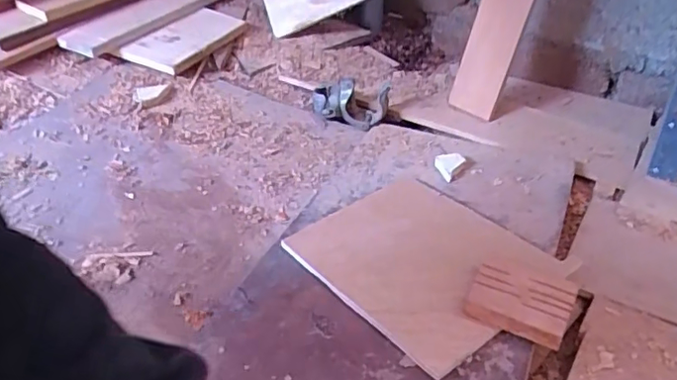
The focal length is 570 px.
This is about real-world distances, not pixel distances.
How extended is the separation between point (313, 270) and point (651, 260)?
0.427m

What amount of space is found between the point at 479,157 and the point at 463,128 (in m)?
0.106

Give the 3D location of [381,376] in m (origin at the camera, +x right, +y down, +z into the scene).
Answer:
(0.042, 0.181, 0.554)

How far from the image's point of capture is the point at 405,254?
2.230 ft

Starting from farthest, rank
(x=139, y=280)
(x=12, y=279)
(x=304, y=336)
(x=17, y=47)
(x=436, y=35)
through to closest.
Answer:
(x=436, y=35)
(x=17, y=47)
(x=139, y=280)
(x=304, y=336)
(x=12, y=279)

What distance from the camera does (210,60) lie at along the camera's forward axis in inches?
43.62

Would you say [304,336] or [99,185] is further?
[99,185]

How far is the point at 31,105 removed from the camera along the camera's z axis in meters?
0.993

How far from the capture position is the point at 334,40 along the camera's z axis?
1195mm

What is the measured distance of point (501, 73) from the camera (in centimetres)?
91.6

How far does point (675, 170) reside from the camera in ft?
2.763

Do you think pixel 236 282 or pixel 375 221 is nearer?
pixel 236 282

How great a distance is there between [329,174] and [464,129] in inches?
10.64

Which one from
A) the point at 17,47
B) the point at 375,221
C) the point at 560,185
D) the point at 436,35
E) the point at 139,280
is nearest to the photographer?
the point at 139,280

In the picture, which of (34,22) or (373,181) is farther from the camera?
(34,22)

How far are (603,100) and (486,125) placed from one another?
11.03 inches

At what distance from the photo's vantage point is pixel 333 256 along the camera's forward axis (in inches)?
26.73

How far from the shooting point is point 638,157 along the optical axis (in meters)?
0.898

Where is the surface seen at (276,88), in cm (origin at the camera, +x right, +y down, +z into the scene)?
(-11.6, -19.0, 107.0)

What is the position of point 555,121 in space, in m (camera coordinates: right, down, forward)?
(0.381, -0.121, 1.000)

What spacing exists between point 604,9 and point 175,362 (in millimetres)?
971

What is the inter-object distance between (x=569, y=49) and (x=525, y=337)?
76.8 cm

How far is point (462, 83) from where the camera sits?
38.51 inches
